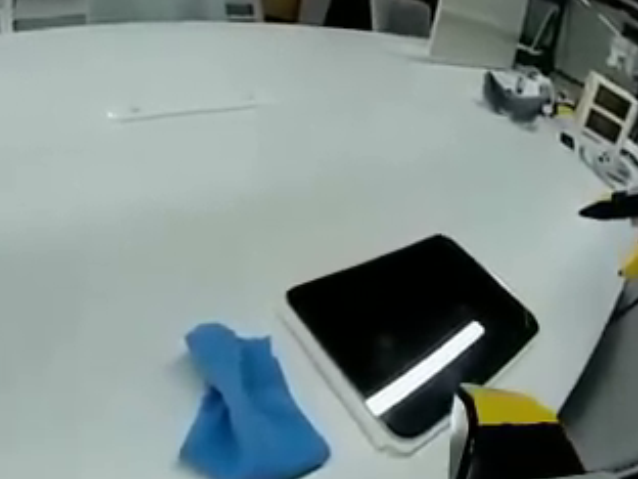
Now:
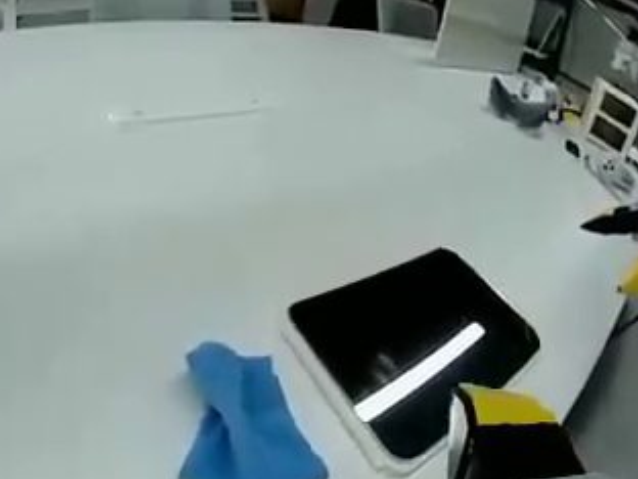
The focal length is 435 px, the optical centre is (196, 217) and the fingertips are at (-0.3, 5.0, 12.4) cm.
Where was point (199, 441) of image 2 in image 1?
[200, 419]
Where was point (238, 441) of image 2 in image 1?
[239, 420]
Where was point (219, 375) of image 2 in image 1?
[219, 356]
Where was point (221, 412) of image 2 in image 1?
[222, 392]
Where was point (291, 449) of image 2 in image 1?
[292, 428]
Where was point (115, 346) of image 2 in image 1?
[114, 332]
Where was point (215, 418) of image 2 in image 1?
[216, 398]
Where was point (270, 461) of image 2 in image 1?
[272, 440]
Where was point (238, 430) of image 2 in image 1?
[238, 409]
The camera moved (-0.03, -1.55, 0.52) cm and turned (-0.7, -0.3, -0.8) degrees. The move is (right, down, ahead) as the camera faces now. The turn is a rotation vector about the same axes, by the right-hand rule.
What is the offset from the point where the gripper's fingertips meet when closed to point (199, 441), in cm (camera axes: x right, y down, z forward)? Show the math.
Same point in image 1: (200, 419)
Lens distortion: too large to triangulate
Depth by eye ≈ 24.7 cm
Right of the camera ≈ 0.2 cm
Down from the camera ≈ 14.0 cm
Offset = (right, down, depth) - fingertips = (0.2, 14.0, 24.7) - (-0.3, 5.0, 12.4) = (0.5, 9.0, 12.3) cm
Between the fingers? no
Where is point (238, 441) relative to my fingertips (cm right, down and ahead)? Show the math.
Same point in image 1: (239, 420)
Lens distortion: too large to triangulate
Depth by eye ≈ 24.1 cm
Right of the camera ≈ 2.5 cm
Down from the camera ≈ 13.7 cm
Offset = (right, down, depth) - fingertips = (2.5, 13.7, 24.1) - (-0.3, 5.0, 12.4) = (2.8, 8.7, 11.7) cm
Between the fingers? no
